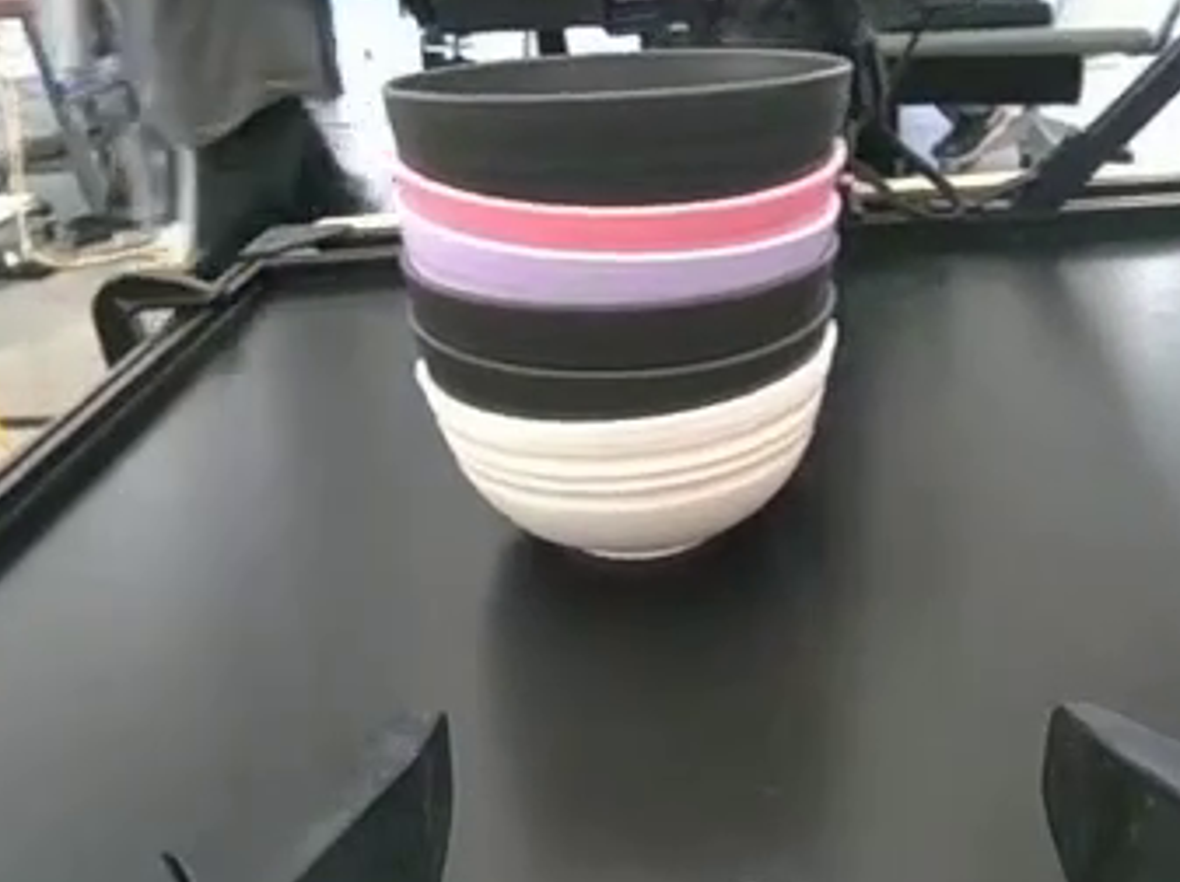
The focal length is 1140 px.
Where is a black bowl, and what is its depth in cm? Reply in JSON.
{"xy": [663, 124], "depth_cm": 30.7}
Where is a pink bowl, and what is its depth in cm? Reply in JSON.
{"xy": [726, 222], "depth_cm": 32.4}
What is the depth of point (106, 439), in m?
0.557
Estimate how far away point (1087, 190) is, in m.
0.726
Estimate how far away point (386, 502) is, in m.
0.477
